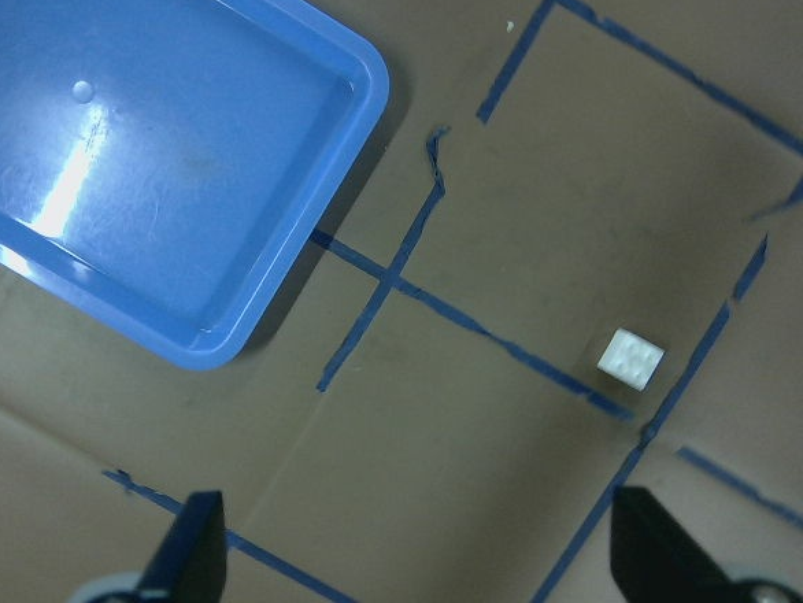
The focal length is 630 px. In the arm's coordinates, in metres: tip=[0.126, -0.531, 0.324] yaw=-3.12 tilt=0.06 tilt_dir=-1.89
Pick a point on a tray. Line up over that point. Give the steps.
Tray: pixel (150, 119)
Where the gripper would land: (376, 334)
Error right in the picture ≈ -0.164 m
Error up in the picture ≈ 0.164 m
Picture right, in the arm's axes = (cos(yaw), sin(yaw)) = (cos(-3.12), sin(-3.12)) = (-1.000, -0.022)
Picture up, in the arm's axes = (-sin(yaw), cos(yaw)) = (0.022, -1.000)
Move = error right × picture right + error up × picture up = -0.164 × (-1.000, -0.022) + 0.164 × (0.022, -1.000) = (0.168, -0.160) m
New position = tip + move = (0.126, -0.531) + (0.168, -0.160) = (0.294, -0.691) m
Length of the move = √(0.168² + (-0.160)²) = 0.232 m
Lined up to begin with (within 0.02 m)? 0.232 ≥ 0.02, so no
